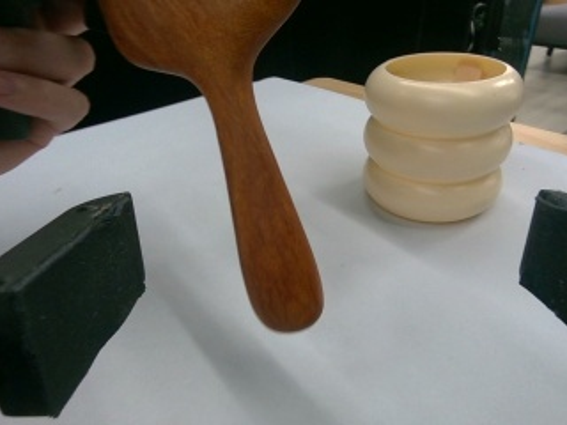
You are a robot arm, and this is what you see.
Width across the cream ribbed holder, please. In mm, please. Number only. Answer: 96
